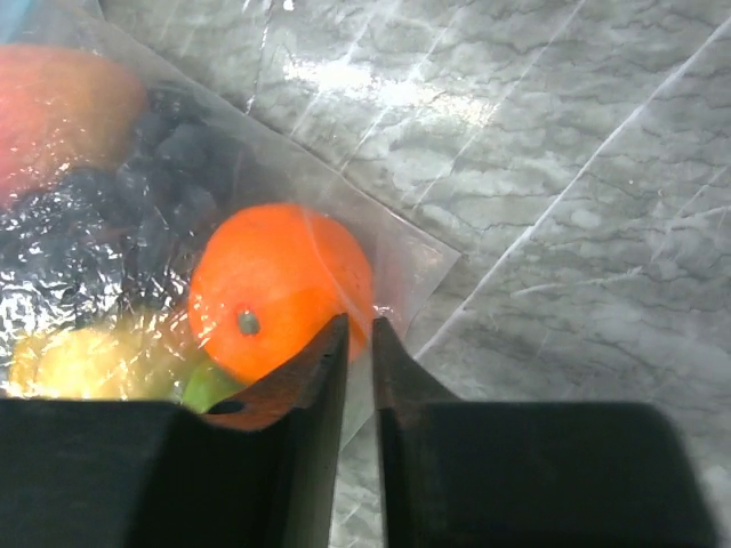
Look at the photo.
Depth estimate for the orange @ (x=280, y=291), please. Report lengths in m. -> 0.147 m
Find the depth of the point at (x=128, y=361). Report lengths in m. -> 0.159 m
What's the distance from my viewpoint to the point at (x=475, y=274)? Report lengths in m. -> 0.184 m
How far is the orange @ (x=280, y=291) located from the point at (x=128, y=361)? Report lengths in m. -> 0.064 m
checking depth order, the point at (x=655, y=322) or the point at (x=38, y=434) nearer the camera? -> The point at (x=38, y=434)
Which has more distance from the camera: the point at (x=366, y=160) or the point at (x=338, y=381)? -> The point at (x=366, y=160)
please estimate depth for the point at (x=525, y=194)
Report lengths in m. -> 0.172 m
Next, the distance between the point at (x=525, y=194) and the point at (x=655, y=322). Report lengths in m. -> 0.066 m
